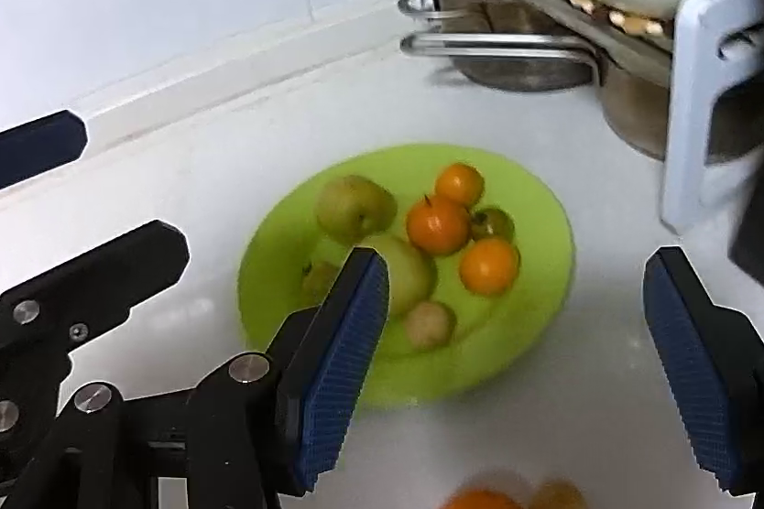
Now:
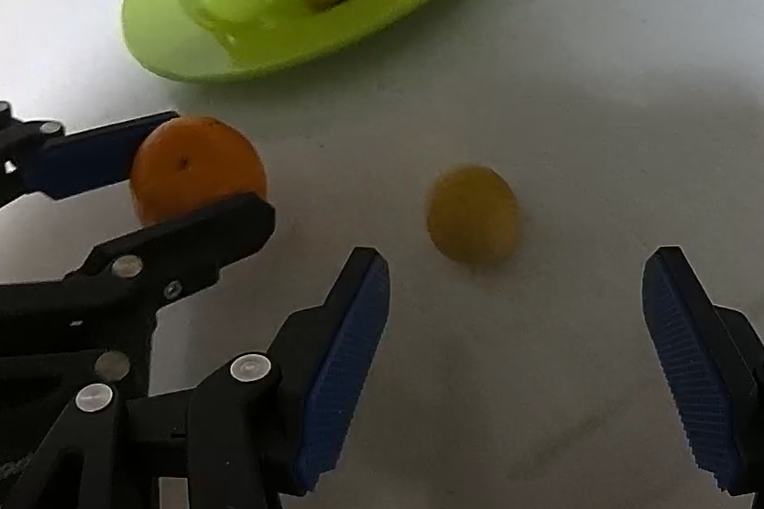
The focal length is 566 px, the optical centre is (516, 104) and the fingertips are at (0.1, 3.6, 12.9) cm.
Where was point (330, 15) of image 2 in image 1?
[435, 359]
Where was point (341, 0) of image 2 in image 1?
[439, 345]
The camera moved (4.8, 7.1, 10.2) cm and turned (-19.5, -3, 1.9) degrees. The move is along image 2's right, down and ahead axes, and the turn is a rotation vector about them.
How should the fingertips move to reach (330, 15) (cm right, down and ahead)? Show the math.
Match in image 1: (435, 359)
Lens distortion: large, but it mostly cancels out here
With the camera's turn undone = (435, 359) rotated by (19.5, 3, -1.9) degrees = (476, 152)
Shift in x = 476 - 330 = 146 px
Pixels from centre = 476 - 516 = -40 px
Depth = (focal length * move right - pixels from centre * move ahead) / shift = (566 * 4.8 - (-40) * 10.2) / 146 = (2716.8 - (-408)) / 146 = 3124.8 / 146 = 21.4 cm
Right of the camera ≈ -7.4 cm
Down from the camera ≈ -3.6 cm
Offset = (right, down, depth) - fingertips = (-7.4, -3.6, 21.4) - (0.1, 3.6, 12.9) = (-7.5, -7.2, 8.5) cm
Would the fingertips close on that exact spot? no
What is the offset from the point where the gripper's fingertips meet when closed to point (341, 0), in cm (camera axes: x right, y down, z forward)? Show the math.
Match in image 1: (439, 345)
Lens distortion: too large to triangulate
Depth ≈ 21.8 cm
Right of the camera ≈ -7.1 cm
Down from the camera ≈ -4.2 cm
Offset = (right, down, depth) - fingertips = (-7.1, -4.2, 21.8) - (0.1, 3.6, 12.9) = (-7.2, -7.8, 8.9) cm
Would the fingertips close on that exact spot? no
